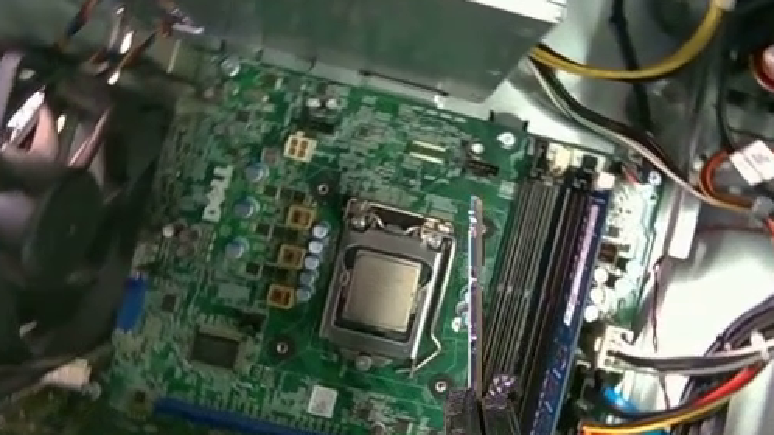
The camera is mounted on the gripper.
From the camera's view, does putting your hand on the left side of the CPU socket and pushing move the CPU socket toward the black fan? No.
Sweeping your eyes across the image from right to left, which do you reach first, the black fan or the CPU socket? The CPU socket.
